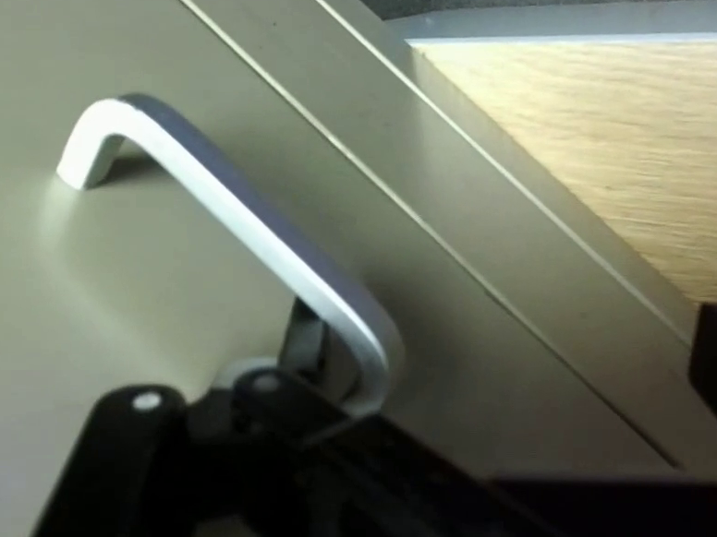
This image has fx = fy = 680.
The scene depth at the spot at pixel 577,34 is 0.32 meters.
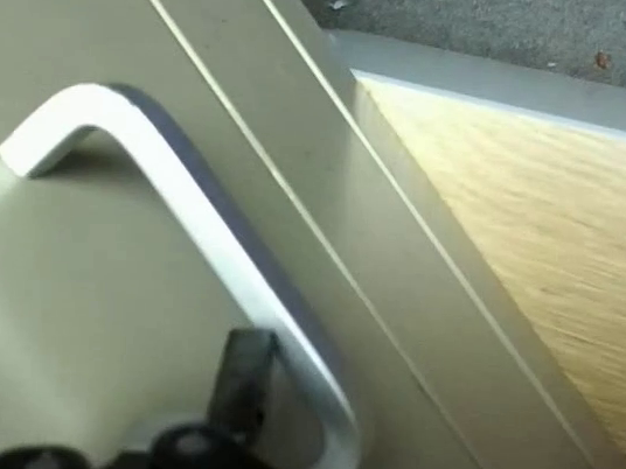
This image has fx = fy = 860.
The scene depth at the spot at pixel 220,174 is 0.24 meters.
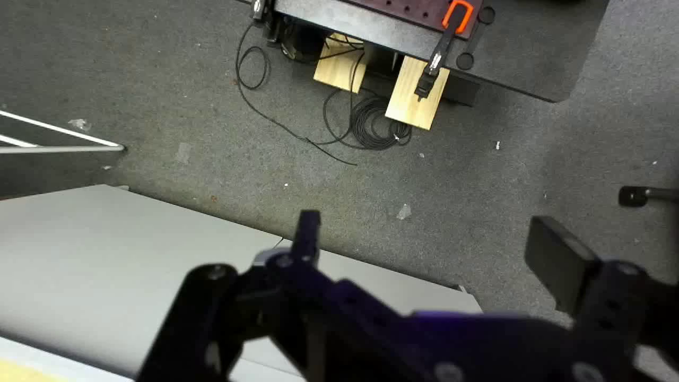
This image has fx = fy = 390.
The scene depth at the spot at pixel 488,68 is 0.49 meters.
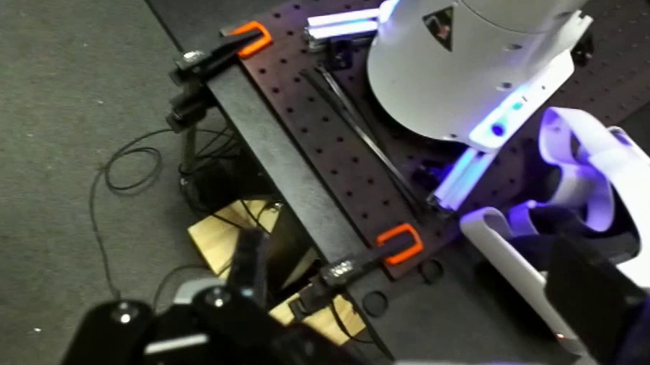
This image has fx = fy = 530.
The scene depth at the spot at pixel 573,266 is 0.15 meters.
